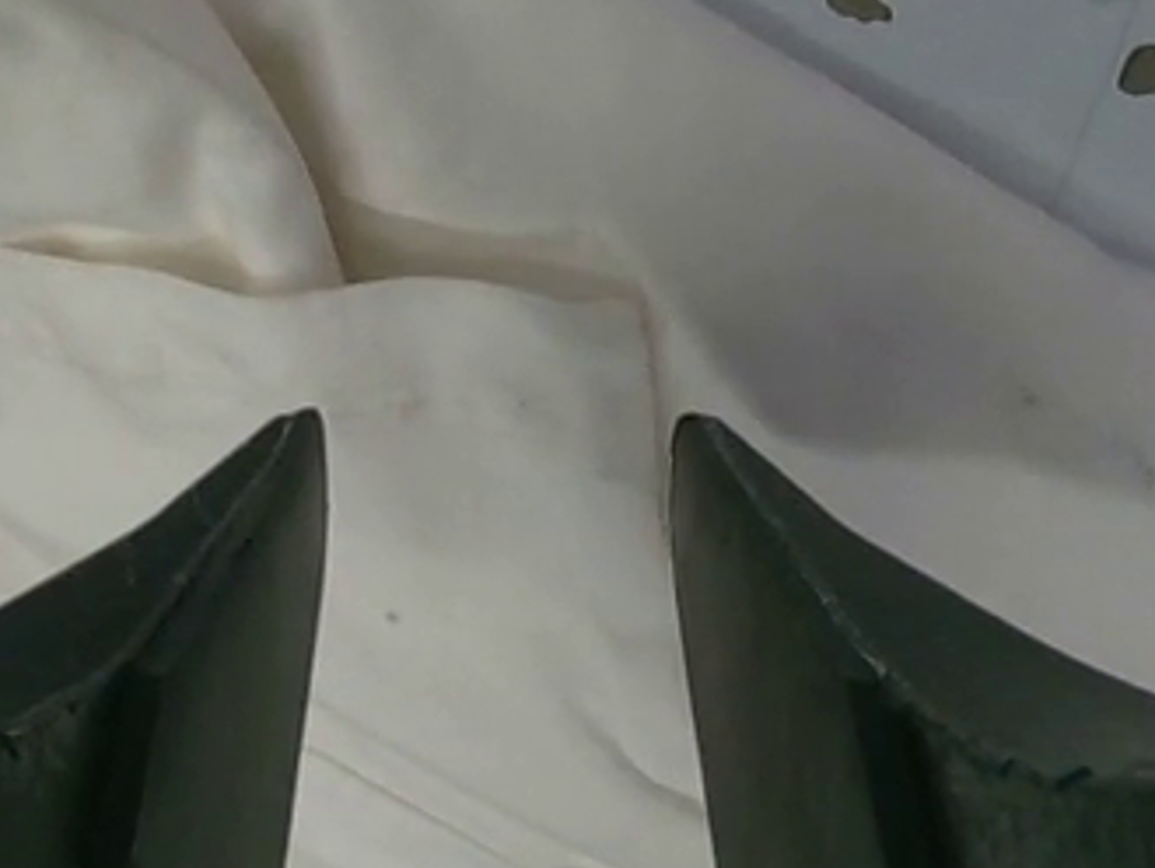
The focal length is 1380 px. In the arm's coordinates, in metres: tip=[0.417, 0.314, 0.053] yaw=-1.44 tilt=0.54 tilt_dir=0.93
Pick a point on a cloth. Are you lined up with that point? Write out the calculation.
Cloth: at (85, 92)
Going straight down, the gripper lands at: (589, 311)
Gap right in the image ≈ -0.051 m
Gap up in the image ≈ 0.031 m
Image right, in the arm's axes = (cos(yaw), sin(yaw)) = (cos(-1.44), sin(-1.44)) = (0.130, -0.991)
Image up, in the arm's axes = (-sin(yaw), cos(yaw)) = (0.991, 0.130)
Move = gap right · image right + gap up · image up = -0.051 · (0.130, -0.991) + 0.031 · (0.991, 0.130) = (0.024, 0.055) m
New position = tip + move = (0.417, 0.314) + (0.024, 0.055) = (0.441, 0.369) m
Length of the move = √(0.024² + 0.055²) = 0.060 m
Lined up (within 0.02 m)? 0.060 ≥ 0.02, so no
